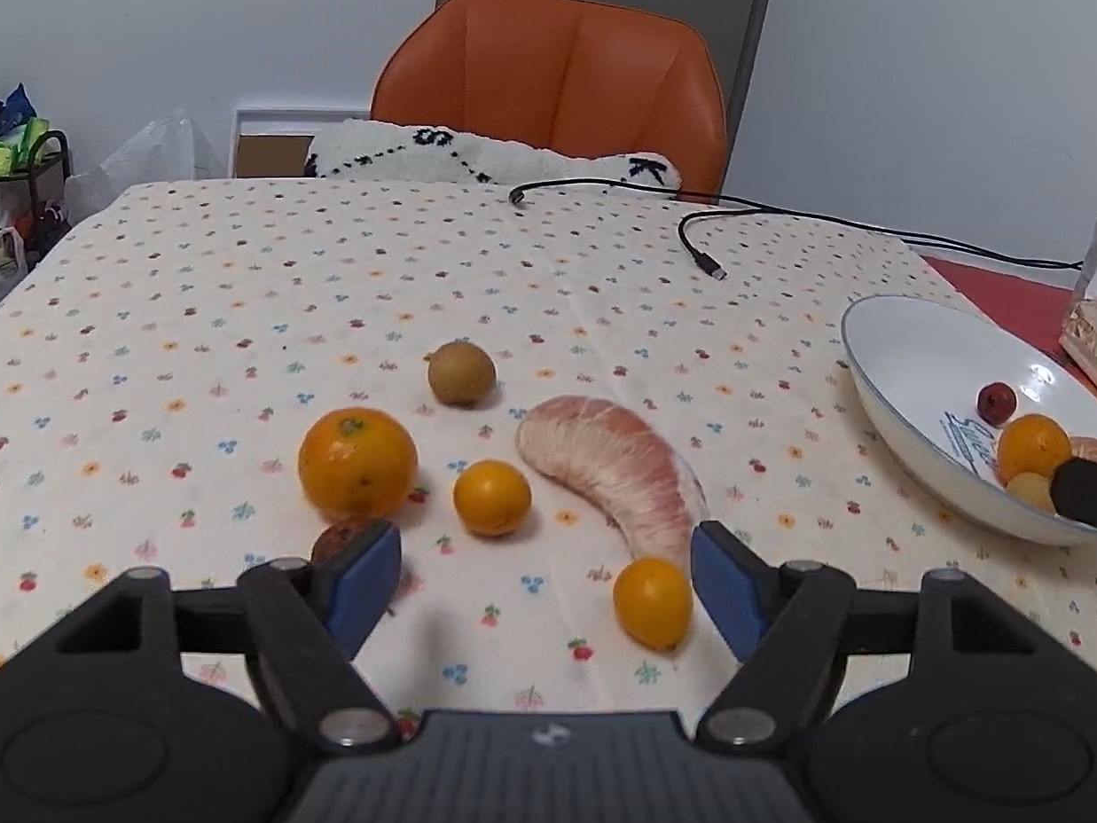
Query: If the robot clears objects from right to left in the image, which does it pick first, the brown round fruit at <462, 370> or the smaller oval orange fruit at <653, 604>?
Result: The smaller oval orange fruit
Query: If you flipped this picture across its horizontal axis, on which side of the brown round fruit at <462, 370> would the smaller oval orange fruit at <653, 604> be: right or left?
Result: Right
